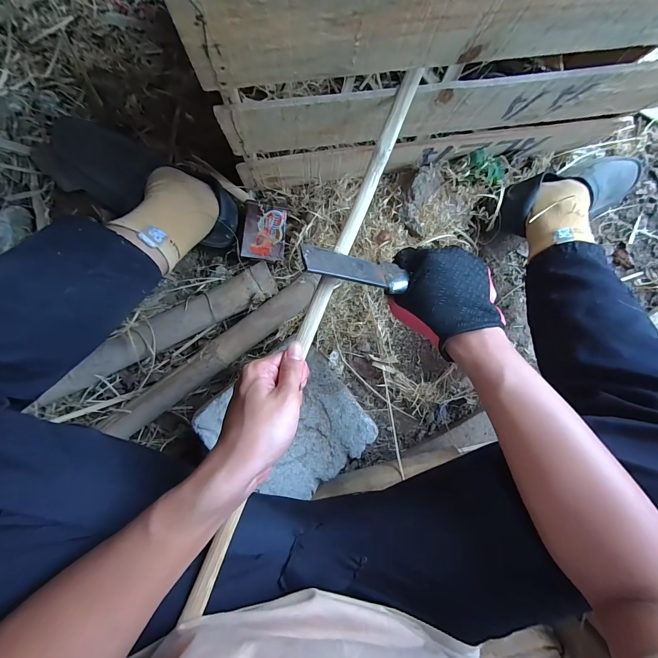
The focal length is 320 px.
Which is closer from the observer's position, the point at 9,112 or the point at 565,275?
the point at 565,275

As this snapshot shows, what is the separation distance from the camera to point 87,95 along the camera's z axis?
0.506 m

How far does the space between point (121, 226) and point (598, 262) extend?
60.8 centimetres

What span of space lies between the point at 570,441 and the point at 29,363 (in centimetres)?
46.9

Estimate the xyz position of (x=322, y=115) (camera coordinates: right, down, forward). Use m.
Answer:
(-0.007, -0.228, 0.339)

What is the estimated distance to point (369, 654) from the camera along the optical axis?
24.0 centimetres

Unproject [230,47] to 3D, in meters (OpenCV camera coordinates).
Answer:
(-0.075, -0.213, 0.241)

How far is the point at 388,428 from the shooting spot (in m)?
0.559

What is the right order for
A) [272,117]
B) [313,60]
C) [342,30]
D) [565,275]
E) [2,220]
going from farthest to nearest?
[2,220]
[565,275]
[272,117]
[313,60]
[342,30]

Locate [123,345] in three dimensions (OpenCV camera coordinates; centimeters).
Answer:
(-31.9, 2.6, 49.2)

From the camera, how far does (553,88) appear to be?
1.165 ft

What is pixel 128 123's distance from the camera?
1.689ft

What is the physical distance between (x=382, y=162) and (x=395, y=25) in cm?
10.0

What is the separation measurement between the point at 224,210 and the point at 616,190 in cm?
64.1

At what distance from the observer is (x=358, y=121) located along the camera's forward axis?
0.373m

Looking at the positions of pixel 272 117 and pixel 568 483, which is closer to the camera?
pixel 568 483

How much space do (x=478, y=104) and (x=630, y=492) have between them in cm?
40.7

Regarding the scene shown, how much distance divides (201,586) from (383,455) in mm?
343

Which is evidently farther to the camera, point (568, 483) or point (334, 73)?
point (334, 73)

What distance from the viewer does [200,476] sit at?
0.233 metres

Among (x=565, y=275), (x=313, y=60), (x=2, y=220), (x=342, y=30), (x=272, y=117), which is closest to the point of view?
(x=342, y=30)

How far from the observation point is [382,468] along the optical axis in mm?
499

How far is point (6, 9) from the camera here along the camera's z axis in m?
0.467
